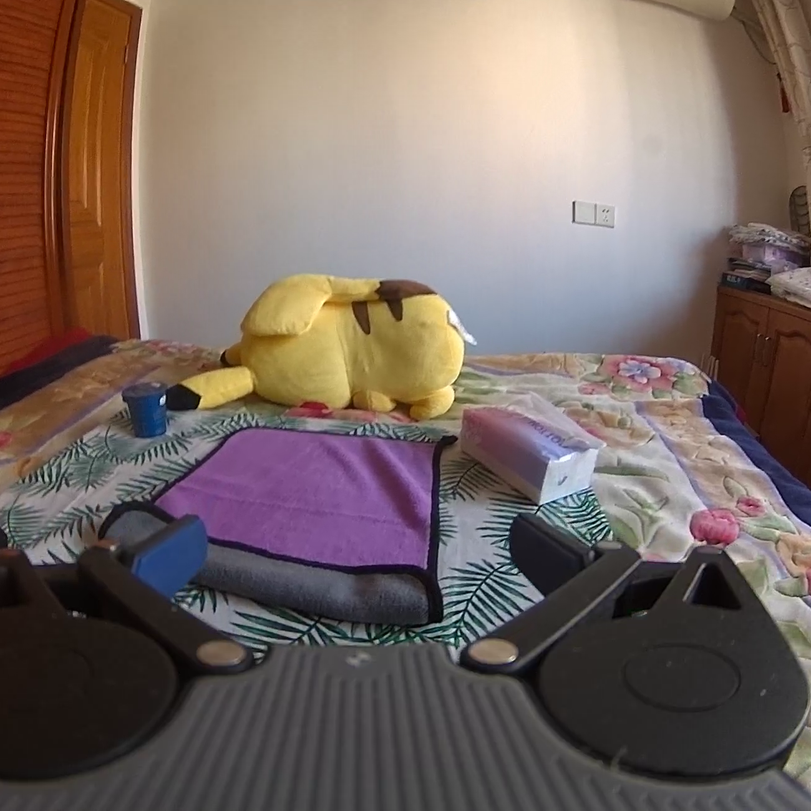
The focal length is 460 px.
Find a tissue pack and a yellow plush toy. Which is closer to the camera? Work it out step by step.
Tissue pack: pixel (529, 443), depth ~ 45.5 cm
Yellow plush toy: pixel (373, 344), depth ~ 72.4 cm
Comparison: 45.5 < 72.4
Closer to the camera: tissue pack
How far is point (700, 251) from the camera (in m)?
1.344
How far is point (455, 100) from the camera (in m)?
1.387
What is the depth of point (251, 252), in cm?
173.6
